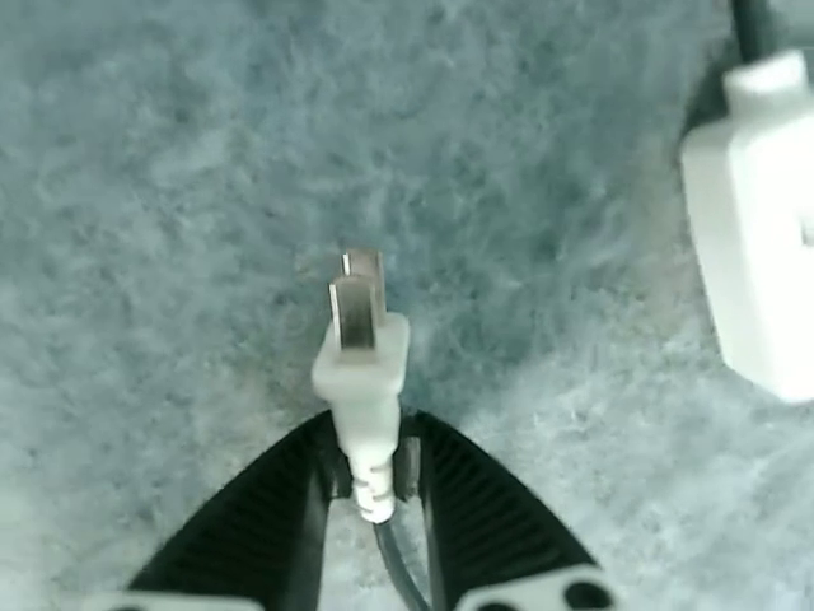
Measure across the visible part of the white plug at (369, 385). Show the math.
True size: about 1.5 cm
Edge pixels: (312, 381), (401, 388)
Apparent size = sqrt((401 - 312)^2 + (388 - 381)^2) = 89 px
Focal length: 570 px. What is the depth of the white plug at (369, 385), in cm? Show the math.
Distance from the camera = focal length * true size / apparent size = 570 * 1.5 / 89 = 9.6 cm
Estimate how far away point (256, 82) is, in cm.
10.2
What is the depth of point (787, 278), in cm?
10.5
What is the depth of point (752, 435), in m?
0.133
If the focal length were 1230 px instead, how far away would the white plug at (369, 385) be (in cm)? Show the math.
Distance from the camera = focal length * true size / apparent size = 1230 * 1.5 / 89 = 20.7 cm
